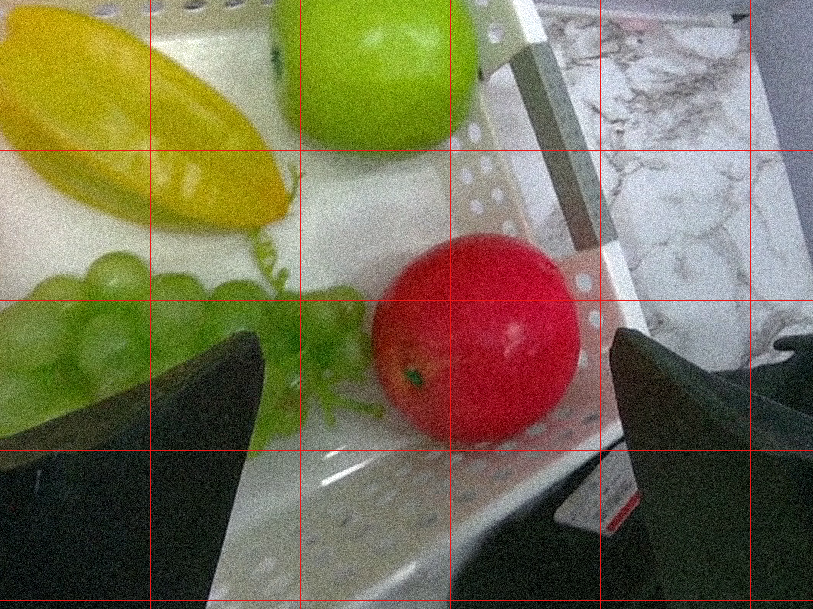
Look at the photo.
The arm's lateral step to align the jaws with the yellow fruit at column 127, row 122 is 9.2 centimetres left.
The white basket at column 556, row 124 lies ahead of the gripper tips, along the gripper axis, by 10.3 centimetres.
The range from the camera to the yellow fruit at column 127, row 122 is 17.7 centimetres.
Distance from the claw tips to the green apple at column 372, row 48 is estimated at 10.6 centimetres.
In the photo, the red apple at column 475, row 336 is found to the right of the gripper.
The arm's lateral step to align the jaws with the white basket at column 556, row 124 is 4.3 centimetres right.
